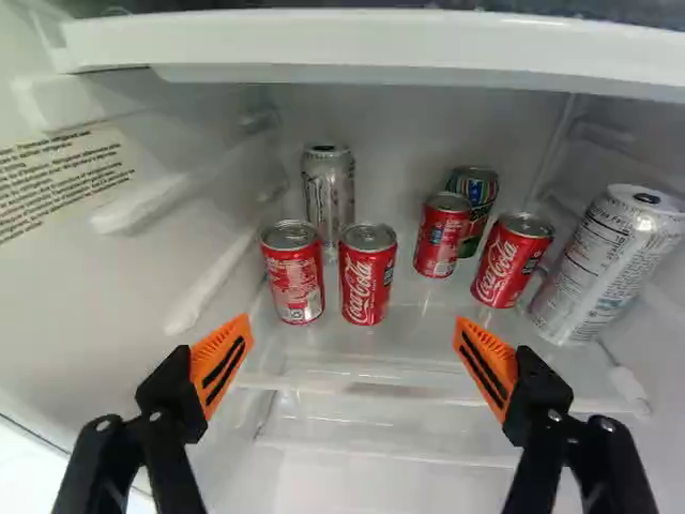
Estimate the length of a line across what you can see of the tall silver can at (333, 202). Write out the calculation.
Actual size: about 5.8 cm
Edge pixels: (305, 202), (353, 202)
Size in pixels = 353 - 305 = 48 px
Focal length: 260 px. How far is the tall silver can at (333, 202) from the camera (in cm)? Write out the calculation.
Depth = focal length * actual size / size in pixels = 260 * 5.8 / 48 = 31.4 cm
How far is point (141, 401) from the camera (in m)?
0.10
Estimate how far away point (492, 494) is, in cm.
35.3
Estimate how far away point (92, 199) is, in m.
0.12
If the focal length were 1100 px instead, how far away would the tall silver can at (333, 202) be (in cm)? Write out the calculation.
Depth = focal length * actual size / size in pixels = 1100 * 5.8 / 48 = 132.9 cm
